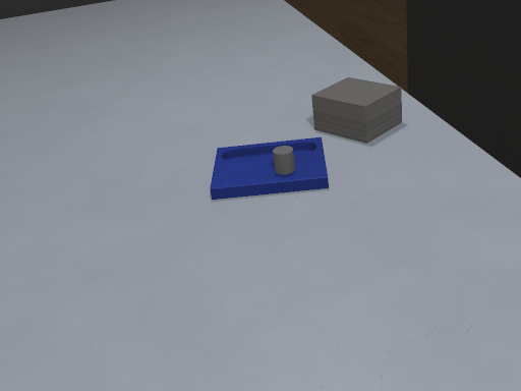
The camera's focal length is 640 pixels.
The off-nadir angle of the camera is 62 deg.
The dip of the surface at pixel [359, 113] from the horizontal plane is 90 deg.
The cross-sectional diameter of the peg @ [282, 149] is 0.6 in.
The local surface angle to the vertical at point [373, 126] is 0 deg.
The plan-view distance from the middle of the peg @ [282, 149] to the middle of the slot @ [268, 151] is 1.6 in.
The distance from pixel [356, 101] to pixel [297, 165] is 3.4 in.
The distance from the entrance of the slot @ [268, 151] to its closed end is 0.3 in.
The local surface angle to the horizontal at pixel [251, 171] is 0 deg.
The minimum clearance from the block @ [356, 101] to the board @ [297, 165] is 1.0 in.
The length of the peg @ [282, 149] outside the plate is 0.7 in.
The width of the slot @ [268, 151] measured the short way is 0.9 in.
